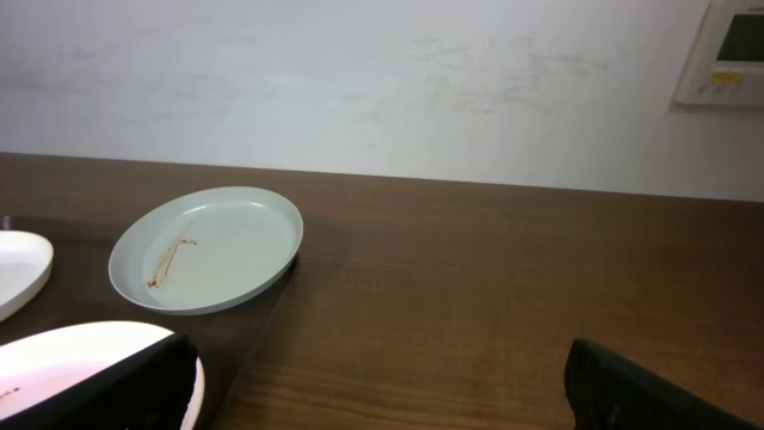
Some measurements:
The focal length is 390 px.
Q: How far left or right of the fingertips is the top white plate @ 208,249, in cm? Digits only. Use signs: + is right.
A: -18.7
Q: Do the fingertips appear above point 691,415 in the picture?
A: yes
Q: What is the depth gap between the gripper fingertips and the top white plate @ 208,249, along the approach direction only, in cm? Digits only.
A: 29.3
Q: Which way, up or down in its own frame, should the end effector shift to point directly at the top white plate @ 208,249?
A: down
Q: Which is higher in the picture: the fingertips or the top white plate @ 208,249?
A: the top white plate @ 208,249
